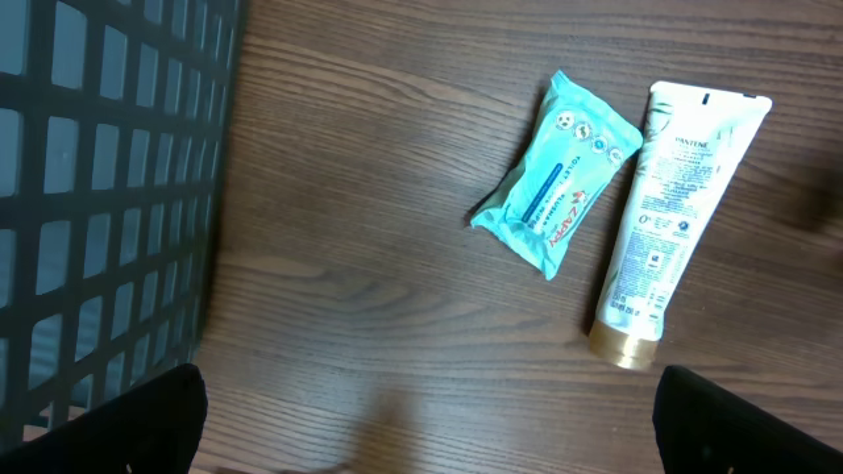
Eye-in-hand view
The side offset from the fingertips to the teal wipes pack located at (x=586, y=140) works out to 4.6 inches right.
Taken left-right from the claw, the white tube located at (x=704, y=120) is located 8.3 inches right.
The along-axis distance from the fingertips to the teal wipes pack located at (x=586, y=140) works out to 9.2 inches.
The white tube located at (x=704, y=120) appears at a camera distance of 12.5 inches.
